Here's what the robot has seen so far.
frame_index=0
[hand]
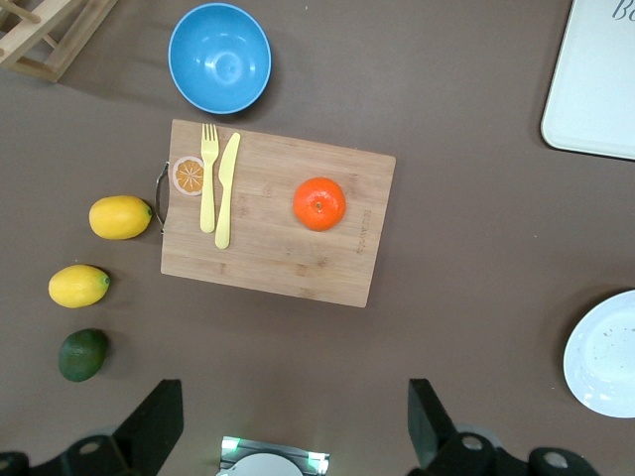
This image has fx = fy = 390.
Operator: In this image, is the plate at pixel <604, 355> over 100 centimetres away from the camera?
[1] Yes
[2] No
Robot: 2
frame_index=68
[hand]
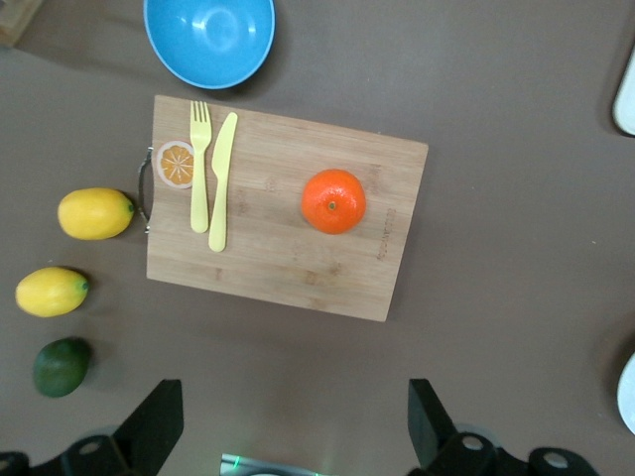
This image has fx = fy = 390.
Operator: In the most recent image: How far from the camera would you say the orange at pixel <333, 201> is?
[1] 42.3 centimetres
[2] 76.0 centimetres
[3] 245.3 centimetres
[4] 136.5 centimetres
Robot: 1
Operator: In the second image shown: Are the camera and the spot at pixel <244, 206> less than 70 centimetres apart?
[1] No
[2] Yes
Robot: 2
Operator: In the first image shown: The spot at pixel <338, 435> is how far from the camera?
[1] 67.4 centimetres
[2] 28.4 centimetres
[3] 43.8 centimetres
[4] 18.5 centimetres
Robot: 1
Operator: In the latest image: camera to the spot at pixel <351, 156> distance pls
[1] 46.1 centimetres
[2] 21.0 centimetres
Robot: 1
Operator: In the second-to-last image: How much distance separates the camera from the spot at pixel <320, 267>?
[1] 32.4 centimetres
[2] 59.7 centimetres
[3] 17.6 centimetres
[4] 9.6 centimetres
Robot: 2
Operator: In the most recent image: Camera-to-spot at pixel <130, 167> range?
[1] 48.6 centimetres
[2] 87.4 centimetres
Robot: 1
